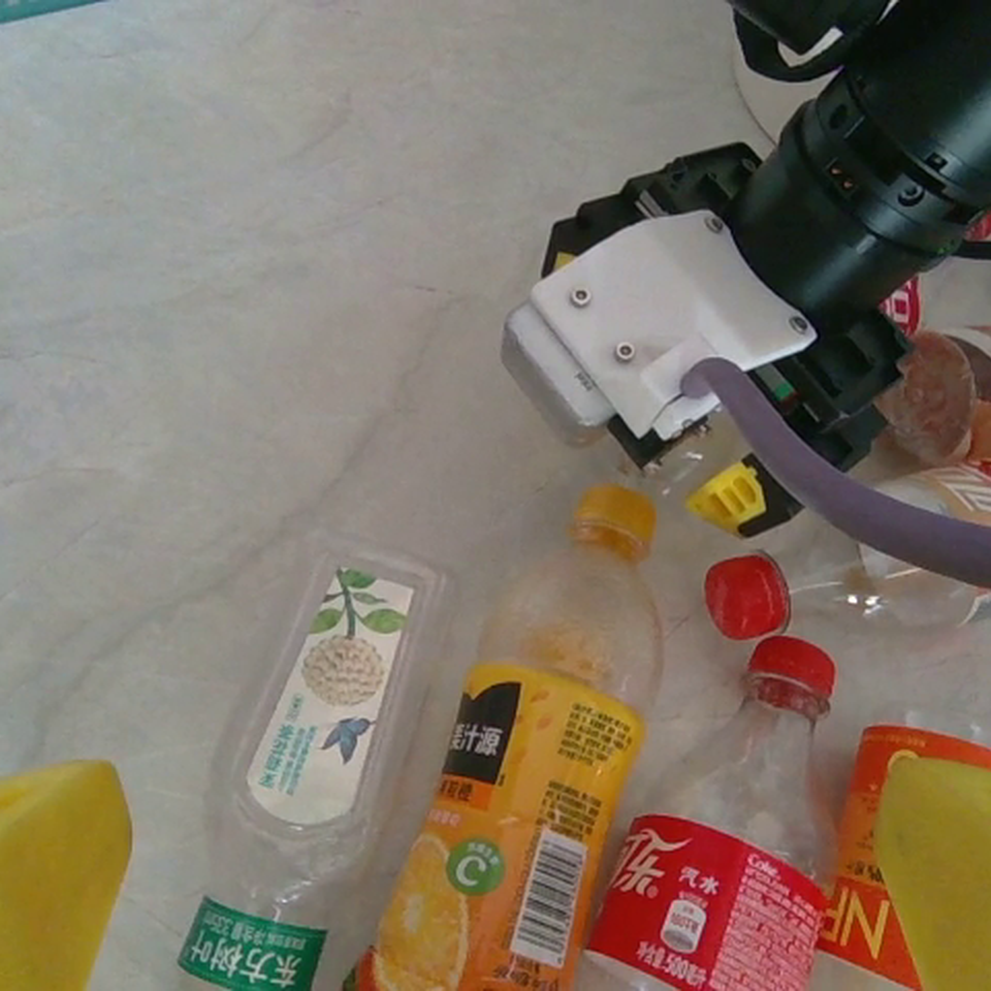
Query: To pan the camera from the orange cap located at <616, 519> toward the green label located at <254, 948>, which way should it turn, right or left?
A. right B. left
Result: B
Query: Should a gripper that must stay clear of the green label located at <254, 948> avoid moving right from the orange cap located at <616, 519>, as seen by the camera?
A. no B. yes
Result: A
